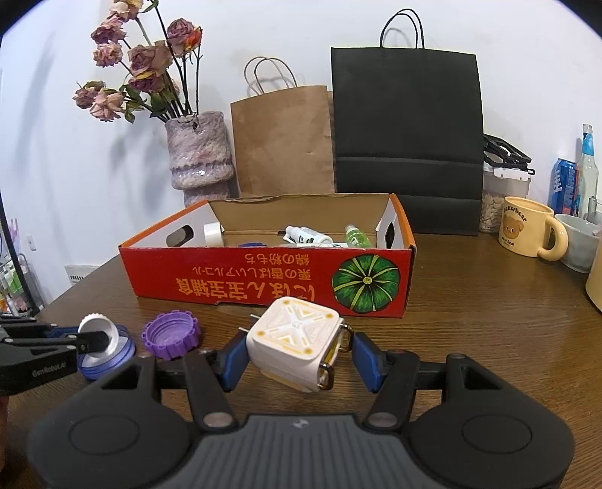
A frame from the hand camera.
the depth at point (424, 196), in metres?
Roughly 0.425m
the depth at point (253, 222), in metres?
Roughly 0.489m
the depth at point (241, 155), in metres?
Roughly 0.532m
